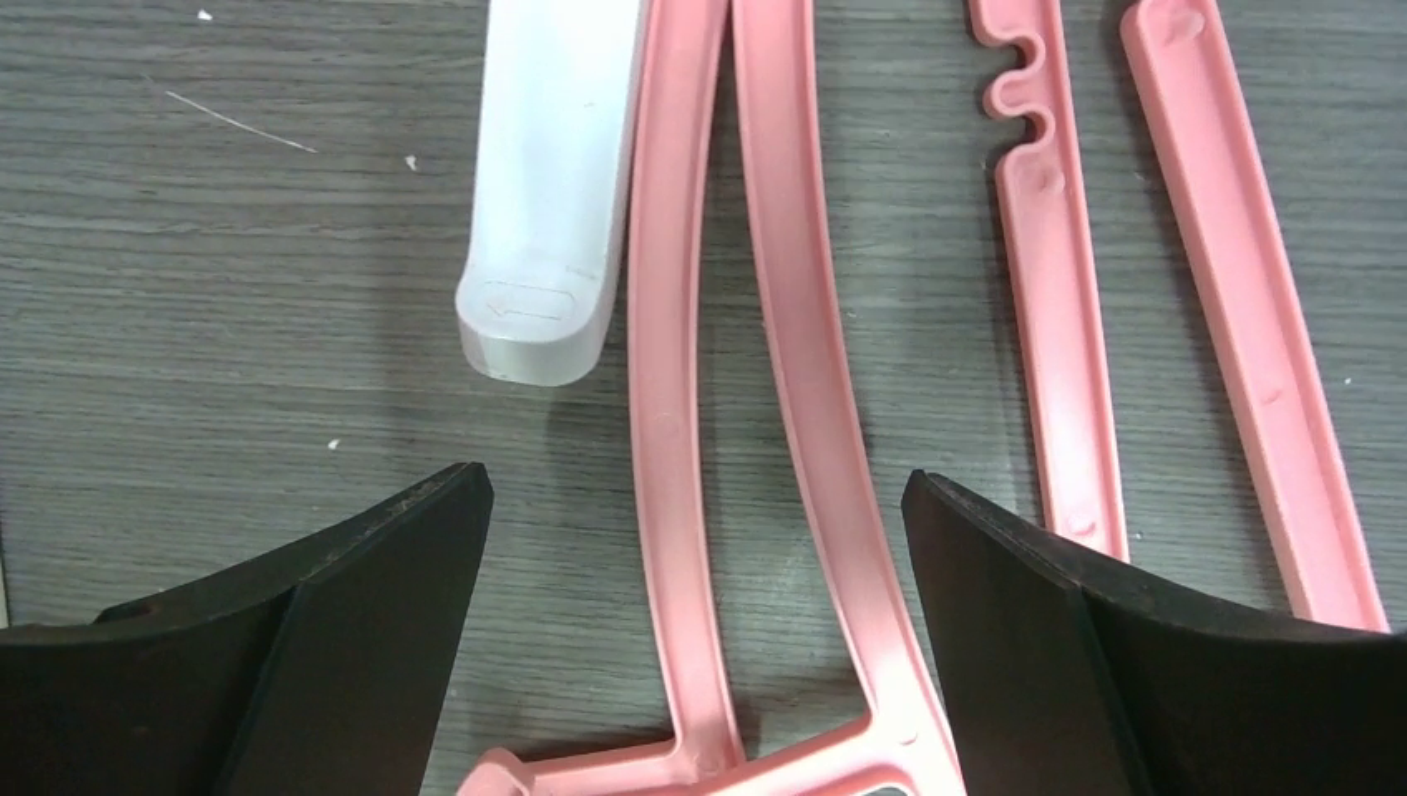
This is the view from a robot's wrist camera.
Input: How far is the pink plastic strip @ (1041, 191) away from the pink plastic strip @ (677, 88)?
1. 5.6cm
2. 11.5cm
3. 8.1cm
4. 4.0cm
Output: 3. 8.1cm
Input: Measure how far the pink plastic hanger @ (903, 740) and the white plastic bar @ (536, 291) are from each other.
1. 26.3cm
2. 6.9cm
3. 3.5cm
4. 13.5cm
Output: 4. 13.5cm
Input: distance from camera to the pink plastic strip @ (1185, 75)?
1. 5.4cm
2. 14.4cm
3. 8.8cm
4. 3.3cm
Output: 2. 14.4cm
